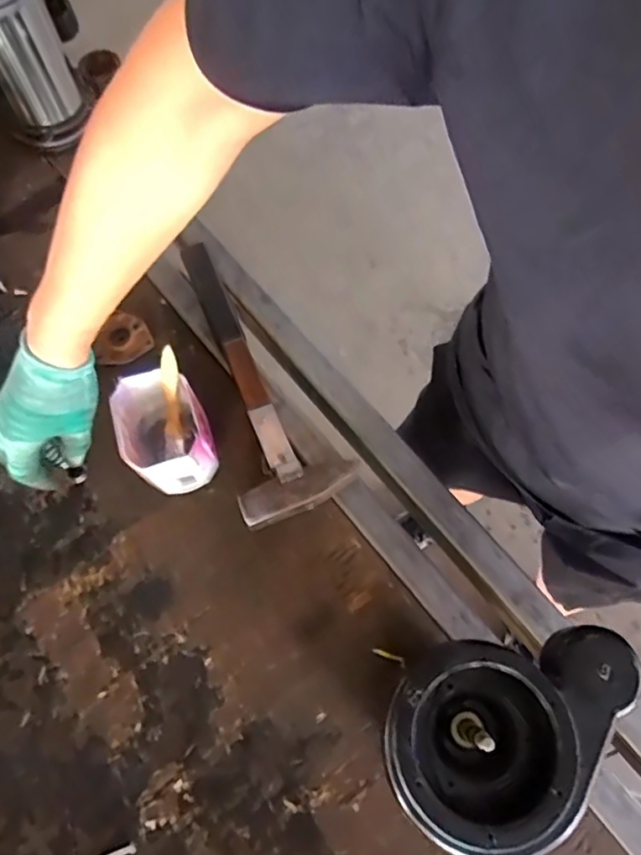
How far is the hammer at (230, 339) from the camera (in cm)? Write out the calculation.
Edges: (201, 243), (291, 516)
Real size parallel to the image plane ≈ 31.2 cm
Size in the image = √((291 − 201)² + (516 − 243)²) = 287 px
Focal length ≈ 580 px
Depth = focal length × real size ÷ size in the image = 580 × 31.2 ÷ 287 = 63.1 cm
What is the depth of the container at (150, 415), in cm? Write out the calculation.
Edges: (130, 375), (194, 491)
Real size parallel to the image plane ≈ 12.9 cm
Size in the image = √((194 − 130)² + (491 − 375)²) = 132 px
Depth = focal length × real size ÷ size in the image = 580 × 12.9 ÷ 132 = 56.7 cm
